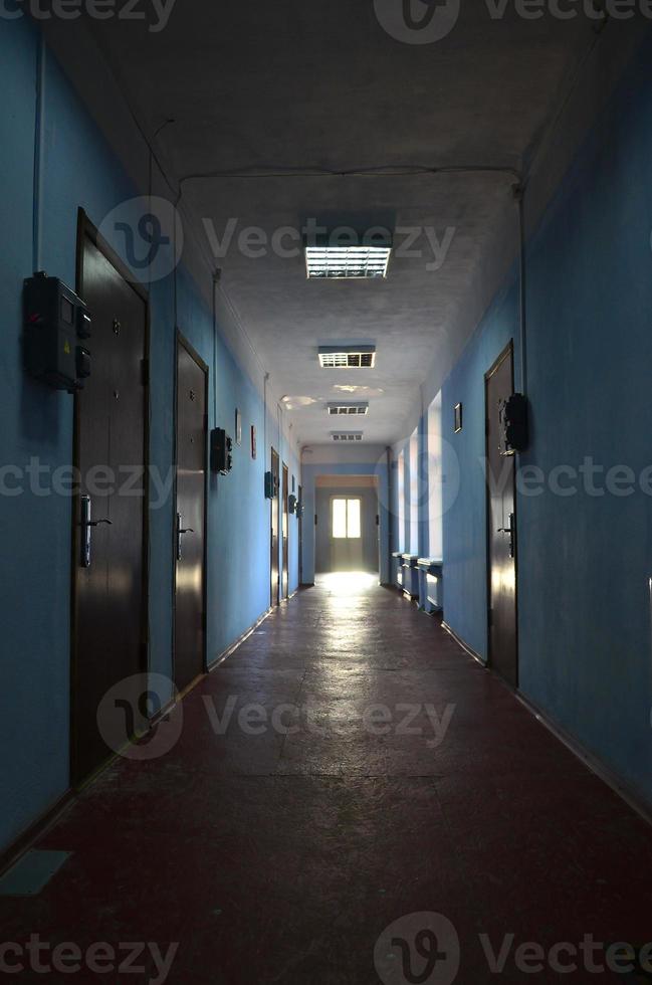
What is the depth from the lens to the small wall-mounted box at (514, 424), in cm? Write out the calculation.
Edge pixels: (514, 393), (515, 455)
Physical size across the view ≈ 33.8 cm
Size in pixels = √((515 - 514)² + (455 - 393)²) = 62 px
Focal length ≈ 710 px
Distance = focal length × physical size / size in pixels = 710 × 33.8 / 62 = 387.1 cm
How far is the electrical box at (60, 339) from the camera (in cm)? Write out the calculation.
Edge pixels: (57, 278), (55, 389)
Physical size across the view ≈ 34.5 cm
Size in pixels = √((57 - 55)² + (389 - 278)²) = 111 px
Distance = focal length × physical size / size in pixels = 710 × 34.5 / 111 = 220.7 cm
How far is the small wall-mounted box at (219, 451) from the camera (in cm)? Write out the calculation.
Edge pixels: (221, 427), (221, 475)
Physical size across the view ≈ 34.5 cm
Size in pixels = 475 - 427 = 48 px
Distance = focal length × physical size / size in pixels = 710 × 34.5 / 48 = 510.3 cm
